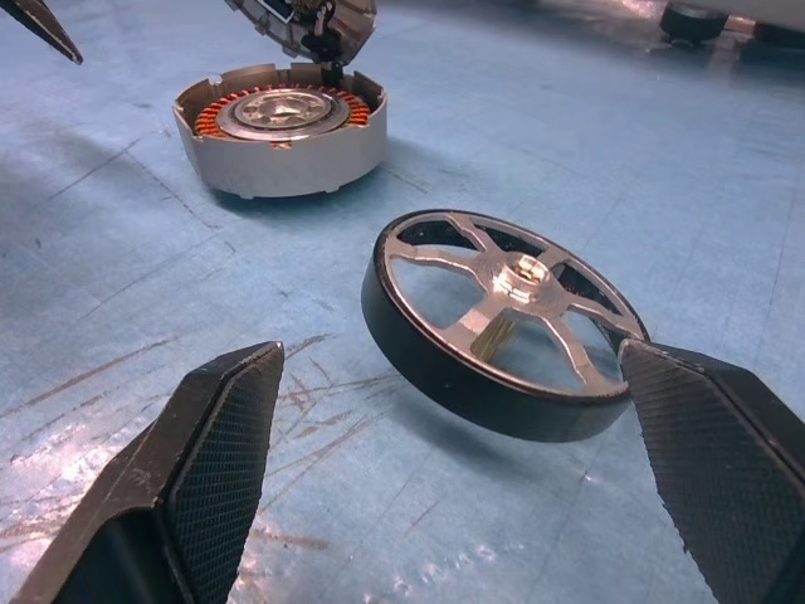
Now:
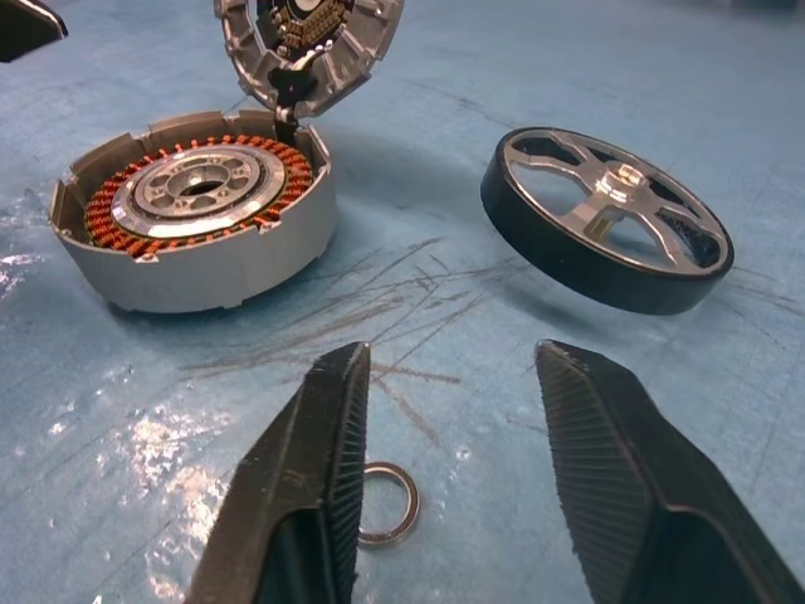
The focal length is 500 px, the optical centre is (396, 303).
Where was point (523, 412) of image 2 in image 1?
[402, 590]
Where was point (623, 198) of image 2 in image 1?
[524, 298]
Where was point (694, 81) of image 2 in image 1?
[614, 139]
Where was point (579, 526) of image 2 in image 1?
on the gripper
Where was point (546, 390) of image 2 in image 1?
on the gripper
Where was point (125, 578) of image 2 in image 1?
out of view
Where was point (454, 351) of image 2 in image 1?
[324, 500]
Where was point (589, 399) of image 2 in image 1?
on the gripper
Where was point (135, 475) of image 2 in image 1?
out of view
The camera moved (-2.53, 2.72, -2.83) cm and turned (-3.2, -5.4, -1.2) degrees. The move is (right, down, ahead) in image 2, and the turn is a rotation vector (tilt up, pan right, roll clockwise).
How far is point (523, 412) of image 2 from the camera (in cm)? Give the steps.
In image 1: (402, 590)
Lens distortion: small
With the camera's turn undone = (402, 590) rotated by (3.2, 5.4, 1.2) degrees = (443, 556)
Parallax in y = 556 − 412 = 144 px
Pixels from centre = 556 − 303 = 253 px
Depth = (focal length × move down − pixels from centre × move ahead) / parallax = (500 × 2.72 − 253 × (-2.83)) / 144 = (1360 − (-715.99)) / 144 = 2075.99 / 144 = 14.4 cm
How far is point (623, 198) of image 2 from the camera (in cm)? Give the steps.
In image 1: (524, 298)
Lens distortion: small
With the camera's turn undone = (524, 298) rotated by (3.2, 5.4, 1.2) degrees = (576, 273)
Parallax in y = 273 − 198 = 75 px
Pixels from centre = 273 − 303 = -30 px
Depth = (focal length × move down − pixels from centre × move ahead) / parallax = (500 × 2.72 − (-30) × (-2.83)) / 75 = (1360 − 84.9) / 75 = 1275.1 / 75 = 17.0 cm
